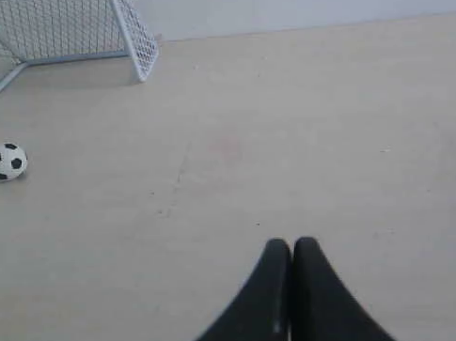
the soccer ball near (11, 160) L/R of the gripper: left
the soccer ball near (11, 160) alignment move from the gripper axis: left: 26 centimeters, down: 9 centimeters
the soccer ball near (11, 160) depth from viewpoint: 43 centimeters
